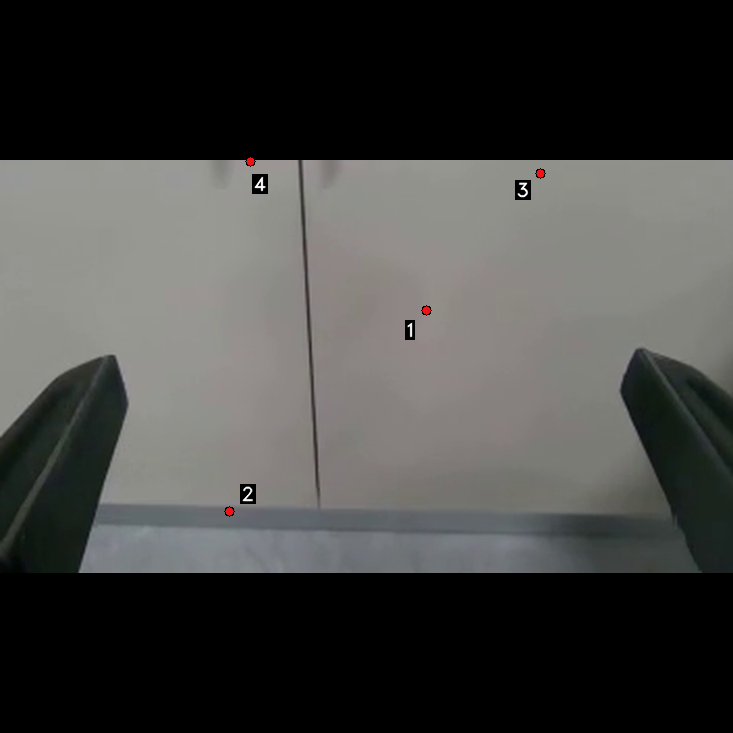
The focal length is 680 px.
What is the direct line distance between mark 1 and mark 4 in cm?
The distance is about 20.1 centimeters.
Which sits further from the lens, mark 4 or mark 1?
Mark 1 is deeper.
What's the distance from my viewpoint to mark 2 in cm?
It's about 86.6 centimeters away.
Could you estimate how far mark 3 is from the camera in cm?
Roughly 53.0 centimeters.
